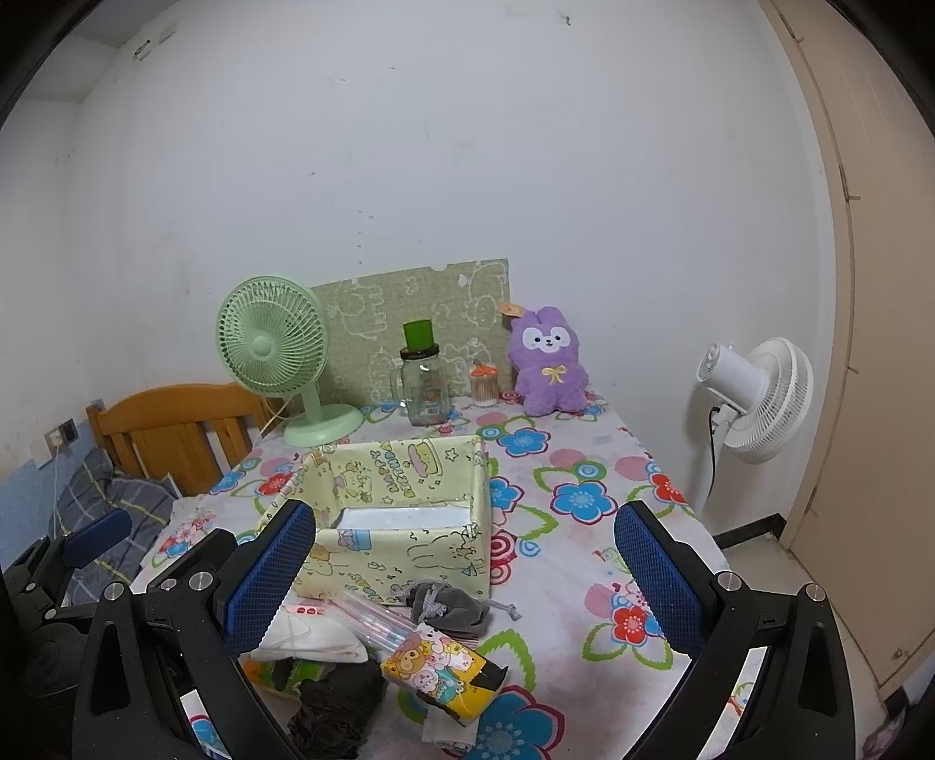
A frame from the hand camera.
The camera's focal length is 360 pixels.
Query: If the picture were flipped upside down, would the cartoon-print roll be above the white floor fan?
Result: yes
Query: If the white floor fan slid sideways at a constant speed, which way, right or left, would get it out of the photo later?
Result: left
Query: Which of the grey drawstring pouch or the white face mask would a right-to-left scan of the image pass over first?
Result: the grey drawstring pouch
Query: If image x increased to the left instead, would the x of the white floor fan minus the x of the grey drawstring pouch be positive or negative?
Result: negative
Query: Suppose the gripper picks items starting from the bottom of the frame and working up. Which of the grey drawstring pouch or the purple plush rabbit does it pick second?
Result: the purple plush rabbit
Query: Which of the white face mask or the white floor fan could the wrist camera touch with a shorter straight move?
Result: the white face mask
